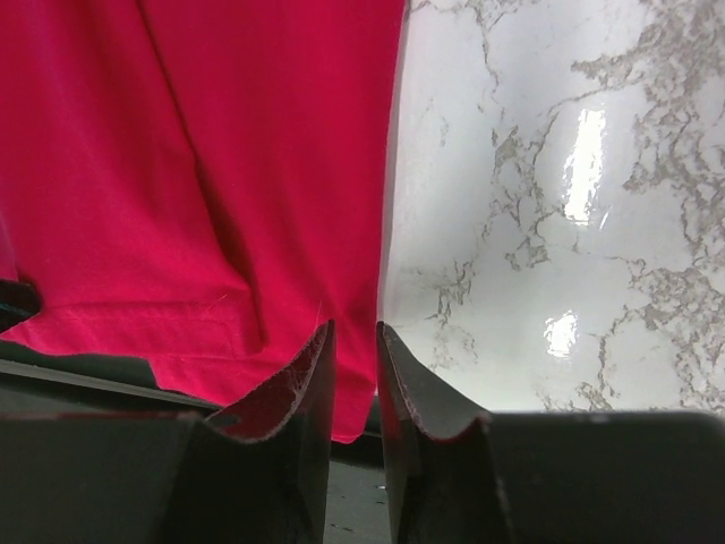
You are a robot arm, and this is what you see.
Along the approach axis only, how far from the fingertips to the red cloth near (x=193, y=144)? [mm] About 50 millimeters along the axis.
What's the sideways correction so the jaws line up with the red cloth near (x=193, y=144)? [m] Estimate: 0.055 meters to the left.
